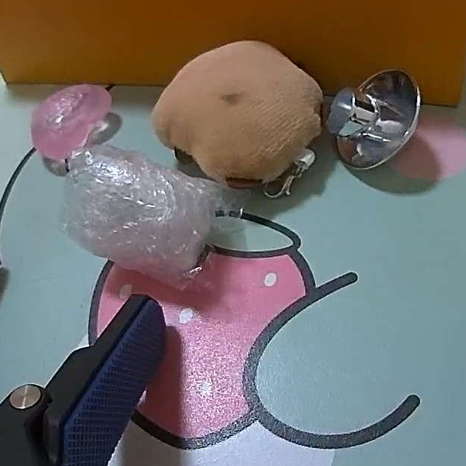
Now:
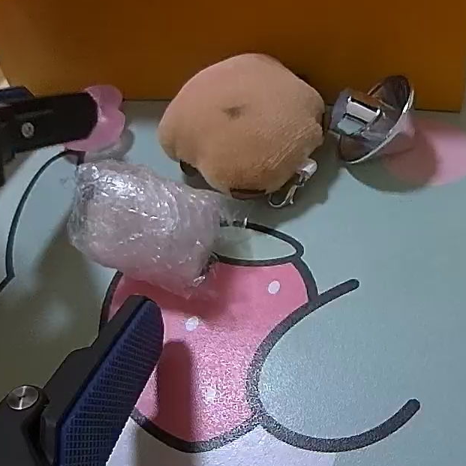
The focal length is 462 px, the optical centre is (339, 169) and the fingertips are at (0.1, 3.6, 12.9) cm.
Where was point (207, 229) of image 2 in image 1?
[203, 219]
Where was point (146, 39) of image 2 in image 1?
[144, 21]
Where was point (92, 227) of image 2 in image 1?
[85, 215]
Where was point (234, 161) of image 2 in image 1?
[231, 150]
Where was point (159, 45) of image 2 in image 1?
[156, 28]
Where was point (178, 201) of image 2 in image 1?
[175, 190]
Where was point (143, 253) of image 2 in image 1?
[138, 242]
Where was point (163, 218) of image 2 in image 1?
[159, 207]
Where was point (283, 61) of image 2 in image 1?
[281, 49]
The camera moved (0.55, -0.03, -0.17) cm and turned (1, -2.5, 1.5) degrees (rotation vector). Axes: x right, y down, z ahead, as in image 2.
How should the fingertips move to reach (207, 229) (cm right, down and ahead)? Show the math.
In image 1: (203, 219)
Lens distortion: small
With the camera's turn undone = (203, 219) rotated by (-1, 2.5, -1.5) degrees = (226, 230)
Disparity in x = 226 - 207 = 19 px
Pixels from centre = 226 - 339 = -113 px
Depth = (focal length * move right - pixels from centre * move ahead) / disparity = (462 * 0.55 - (-113) * (-0.17)) / 19 = (254.1 - 19.21) / 19 = 234.89 / 19 = 12.4 cm
Right of the camera: about -3.7 cm
Down from the camera: about 1.7 cm
From the fingertips = (right, down, depth) - fingertips = (-3.7, 1.7, 12.4) - (0.1, 3.6, 12.9) = (-3.8, -1.9, -0.5) cm
Between the fingers? no
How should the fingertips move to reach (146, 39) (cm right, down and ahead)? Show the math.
In image 1: (144, 21)
Lens distortion: too large to triangulate
Estimated depth: about 17.1 cm
Right of the camera: about -7.8 cm
Down from the camera: about -5.3 cm
From the fingertips = (right, down, depth) - fingertips = (-7.8, -5.3, 17.1) - (0.1, 3.6, 12.9) = (-7.9, -8.9, 4.2) cm
Between the fingers? no
